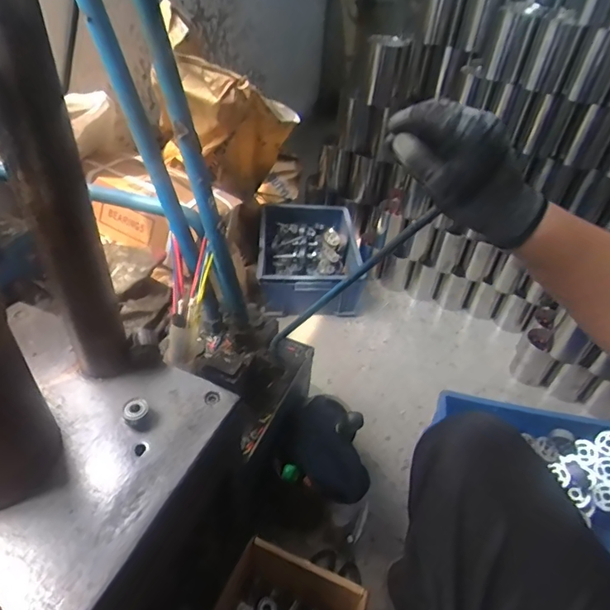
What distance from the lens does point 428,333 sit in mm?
1293

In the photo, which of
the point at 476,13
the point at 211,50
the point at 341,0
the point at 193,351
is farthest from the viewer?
the point at 341,0

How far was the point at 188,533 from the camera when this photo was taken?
71.9 centimetres

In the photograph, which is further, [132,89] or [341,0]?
[341,0]

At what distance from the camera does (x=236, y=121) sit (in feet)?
3.60

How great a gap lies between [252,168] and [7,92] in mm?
931

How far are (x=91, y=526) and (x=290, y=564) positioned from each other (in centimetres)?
32.6

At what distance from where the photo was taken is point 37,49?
37.3 cm

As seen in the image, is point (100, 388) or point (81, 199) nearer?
point (81, 199)

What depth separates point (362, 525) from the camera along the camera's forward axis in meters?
0.90

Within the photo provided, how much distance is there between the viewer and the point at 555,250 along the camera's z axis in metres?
0.41

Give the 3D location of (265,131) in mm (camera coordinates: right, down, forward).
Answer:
(-98, -436, 1158)

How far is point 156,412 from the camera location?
0.56m

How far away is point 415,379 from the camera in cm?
118.3

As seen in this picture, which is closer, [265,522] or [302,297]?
[265,522]

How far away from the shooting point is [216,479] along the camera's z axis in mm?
755

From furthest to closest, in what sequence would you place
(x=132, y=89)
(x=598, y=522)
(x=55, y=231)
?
(x=598, y=522) > (x=132, y=89) > (x=55, y=231)

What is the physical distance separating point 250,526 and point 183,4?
1.40 metres

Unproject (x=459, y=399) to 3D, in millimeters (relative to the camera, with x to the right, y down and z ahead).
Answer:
(322, 197, 961)

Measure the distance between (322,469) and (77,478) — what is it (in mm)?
409

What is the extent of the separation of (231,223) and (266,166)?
236 mm

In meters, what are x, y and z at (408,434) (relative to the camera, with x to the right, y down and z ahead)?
(0.238, 0.297, 1.060)

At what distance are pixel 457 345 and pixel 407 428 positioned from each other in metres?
0.31
